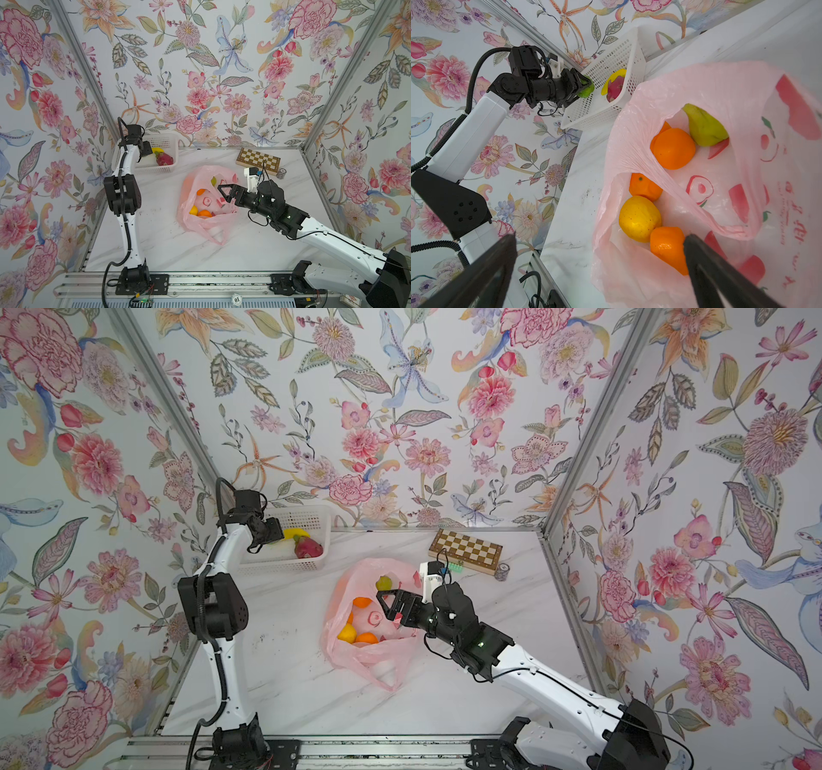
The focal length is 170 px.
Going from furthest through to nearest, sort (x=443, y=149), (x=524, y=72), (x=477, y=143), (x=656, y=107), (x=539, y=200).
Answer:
(x=539, y=200)
(x=524, y=72)
(x=477, y=143)
(x=443, y=149)
(x=656, y=107)

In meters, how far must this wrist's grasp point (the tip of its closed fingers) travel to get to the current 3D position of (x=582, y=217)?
0.467

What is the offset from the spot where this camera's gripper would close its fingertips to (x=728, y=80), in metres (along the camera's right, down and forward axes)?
(0.109, -0.110, 0.068)

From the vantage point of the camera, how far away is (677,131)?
339 millimetres

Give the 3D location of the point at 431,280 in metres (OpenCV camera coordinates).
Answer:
(-0.560, 0.358, 0.475)

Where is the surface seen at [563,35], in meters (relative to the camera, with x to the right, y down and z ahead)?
(-0.204, -0.428, 0.632)

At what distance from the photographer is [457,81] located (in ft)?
1.661

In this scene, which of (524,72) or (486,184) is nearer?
(524,72)

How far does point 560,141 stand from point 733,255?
26.50 inches

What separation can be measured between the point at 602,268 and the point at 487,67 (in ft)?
2.299

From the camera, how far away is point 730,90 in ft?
0.536

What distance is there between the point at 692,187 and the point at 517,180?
1.992 ft

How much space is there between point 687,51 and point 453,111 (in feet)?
2.382

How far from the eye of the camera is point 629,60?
456 millimetres

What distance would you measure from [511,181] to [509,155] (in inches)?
3.73

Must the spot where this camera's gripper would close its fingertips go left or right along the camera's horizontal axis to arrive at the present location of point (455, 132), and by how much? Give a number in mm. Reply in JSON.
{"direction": "left", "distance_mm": 275}

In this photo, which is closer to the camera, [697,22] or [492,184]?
[697,22]

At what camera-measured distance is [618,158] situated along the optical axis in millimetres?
243

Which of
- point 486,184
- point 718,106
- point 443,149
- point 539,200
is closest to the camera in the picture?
point 718,106

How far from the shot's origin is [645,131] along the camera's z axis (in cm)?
22.0

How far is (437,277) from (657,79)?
0.791 m

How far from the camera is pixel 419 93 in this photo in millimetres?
445

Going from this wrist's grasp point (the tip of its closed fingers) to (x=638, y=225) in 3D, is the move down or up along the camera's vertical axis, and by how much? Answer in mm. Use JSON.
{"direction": "down", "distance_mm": 71}

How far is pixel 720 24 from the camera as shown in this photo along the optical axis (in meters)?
0.430

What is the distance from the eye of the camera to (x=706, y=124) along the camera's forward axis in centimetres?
30.5

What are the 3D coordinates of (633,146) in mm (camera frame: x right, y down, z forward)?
(21, -9, 229)

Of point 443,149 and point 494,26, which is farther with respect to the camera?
point 494,26
